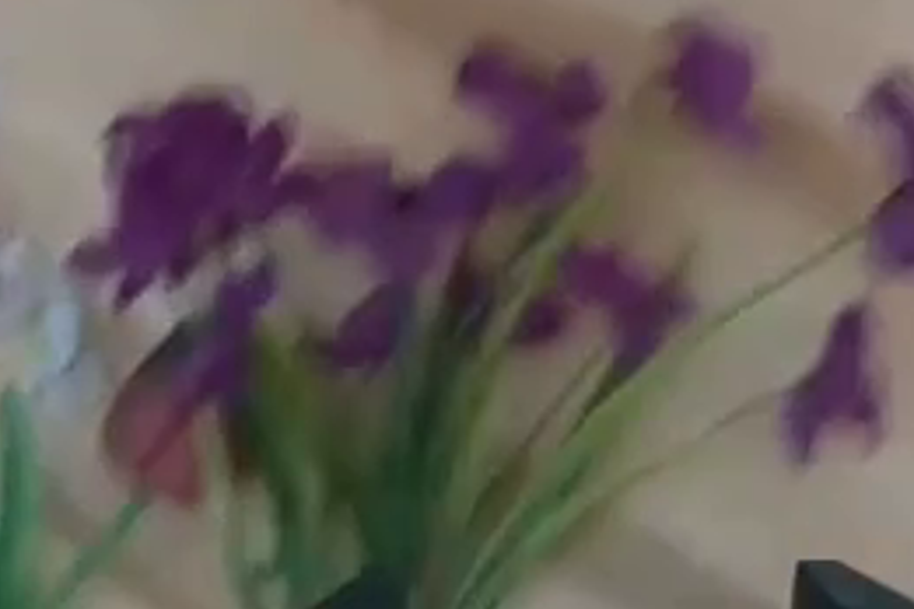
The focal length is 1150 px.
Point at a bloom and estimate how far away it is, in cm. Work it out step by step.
Position in the image: (835, 397)
Endpoints: (790, 388), (877, 376)
Span in pixels = sqrt((877 - 790)^2 + (388 - 376)^2) = 88 px
Physical span: about 1.9 cm
Distance from the camera = focal length * physical span / span in pixels = 1150 * 1.9 / 88 = 24.8 cm
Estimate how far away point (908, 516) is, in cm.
24.4
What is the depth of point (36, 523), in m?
0.304
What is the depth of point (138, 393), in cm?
27.5
